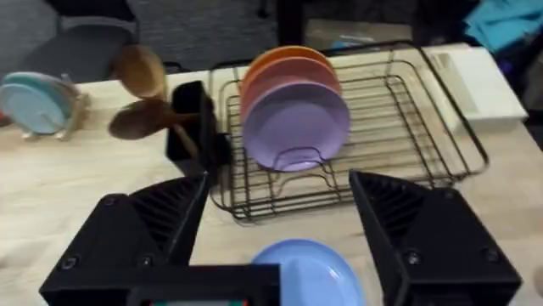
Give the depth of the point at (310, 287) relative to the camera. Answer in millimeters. About 447 millimeters.
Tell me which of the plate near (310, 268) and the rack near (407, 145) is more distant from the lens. The rack.
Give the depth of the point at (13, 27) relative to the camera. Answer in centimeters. About 246.5 centimeters.
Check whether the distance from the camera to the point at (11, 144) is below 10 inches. No.
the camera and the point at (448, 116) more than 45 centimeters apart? Yes.
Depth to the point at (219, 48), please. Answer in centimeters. About 215.4 centimeters.
